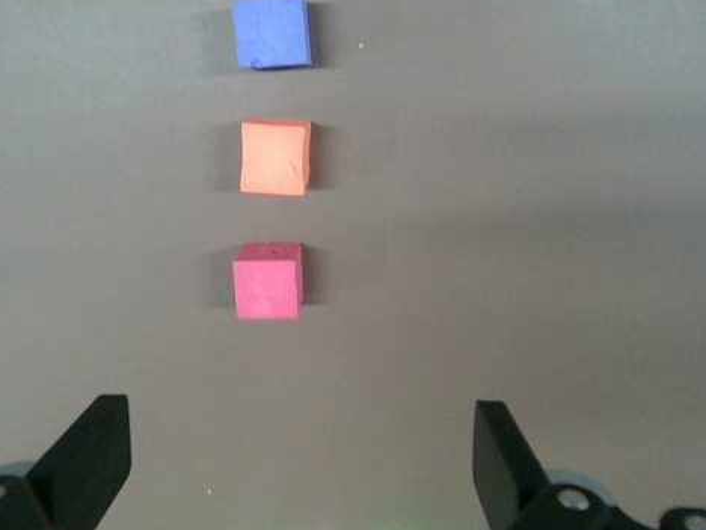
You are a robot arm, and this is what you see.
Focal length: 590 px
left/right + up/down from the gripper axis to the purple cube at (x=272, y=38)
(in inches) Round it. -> left 2 in and up 7 in
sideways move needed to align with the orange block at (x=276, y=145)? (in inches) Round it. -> left 2 in
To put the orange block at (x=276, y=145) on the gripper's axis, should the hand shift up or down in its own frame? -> up
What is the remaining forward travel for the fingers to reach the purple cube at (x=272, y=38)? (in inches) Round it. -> about 14 in
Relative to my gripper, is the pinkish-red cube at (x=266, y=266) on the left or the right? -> left
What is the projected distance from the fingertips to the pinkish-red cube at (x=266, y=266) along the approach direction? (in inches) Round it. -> about 15 in
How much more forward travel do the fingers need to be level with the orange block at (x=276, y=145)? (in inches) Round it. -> about 15 in
